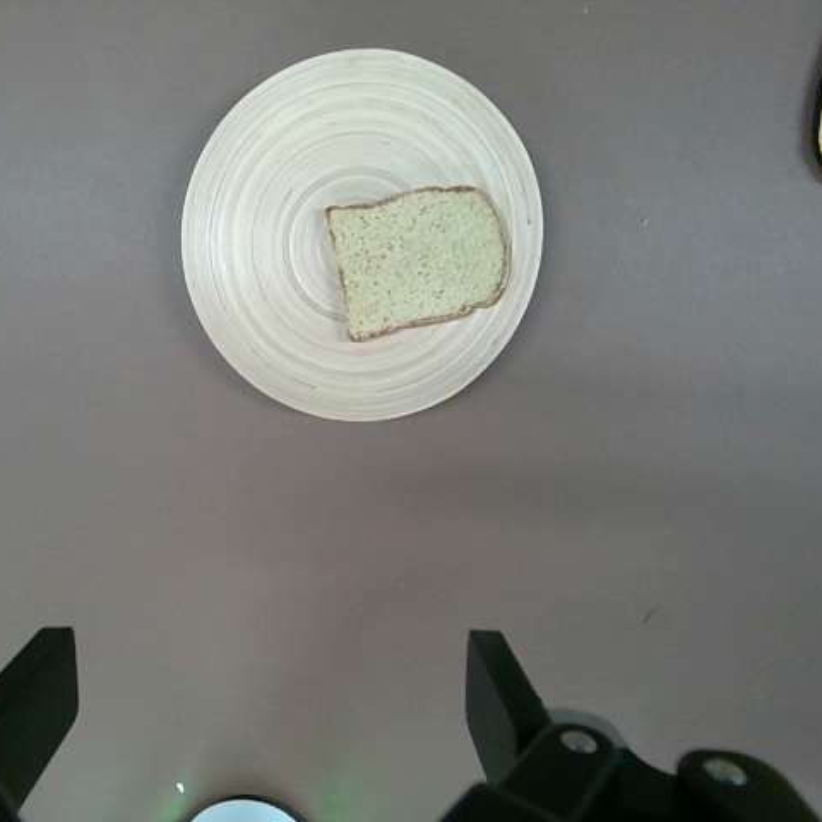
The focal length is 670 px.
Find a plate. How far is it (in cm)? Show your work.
Location: (363, 124)
Endpoints: (362, 50), (362, 420)
Size in pixels = 420 - 50 = 370 px
True size ≈ 30.6 cm
Distance from the camera = focal length × true size / size in pixels = 670 × 30.6 / 370 = 55.4 cm
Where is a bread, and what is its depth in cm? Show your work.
Location: (423, 252)
Endpoints: (339, 275), (508, 239)
Size in pixels = √((508 - 339)² + (275 - 239)²) = 173 px
True size ≈ 14.3 cm
Distance from the camera = focal length × true size / size in pixels = 670 × 14.3 / 173 = 55.4 cm
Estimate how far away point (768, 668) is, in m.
0.66
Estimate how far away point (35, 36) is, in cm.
56.8
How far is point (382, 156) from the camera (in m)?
0.56
